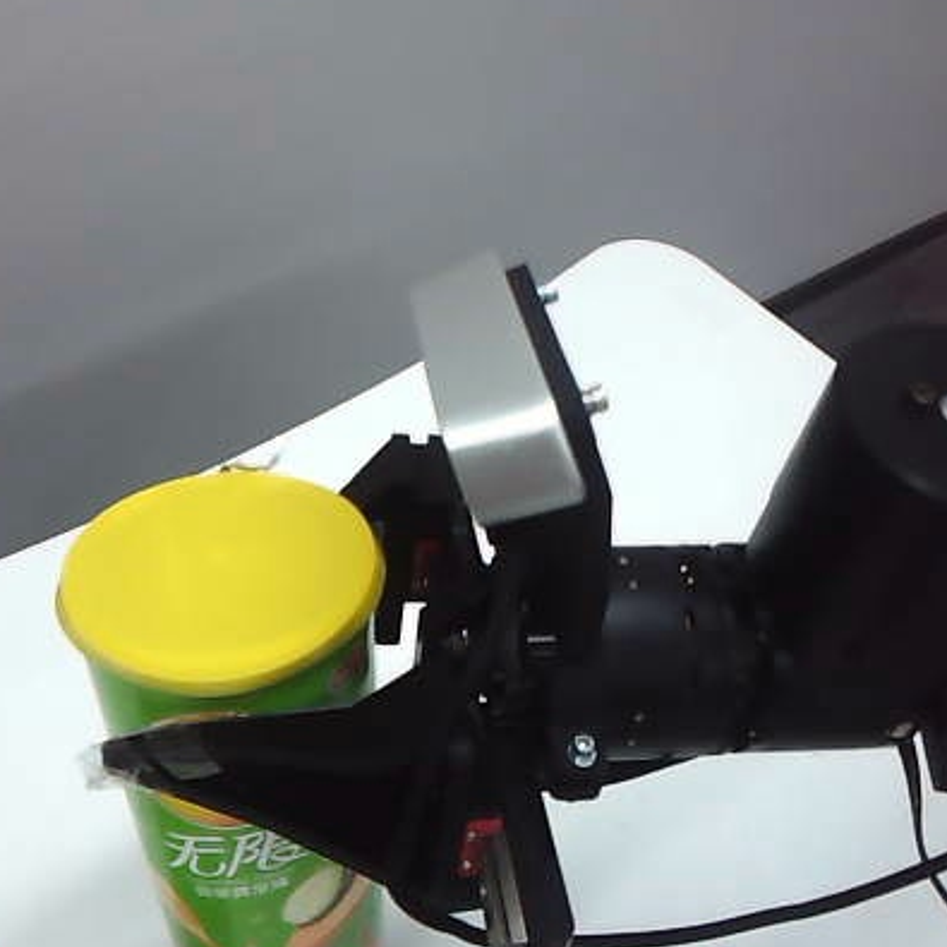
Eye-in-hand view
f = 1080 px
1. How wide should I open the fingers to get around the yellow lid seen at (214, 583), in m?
Approx. 0.070 m
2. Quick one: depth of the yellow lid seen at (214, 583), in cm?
Approx. 23.9 cm
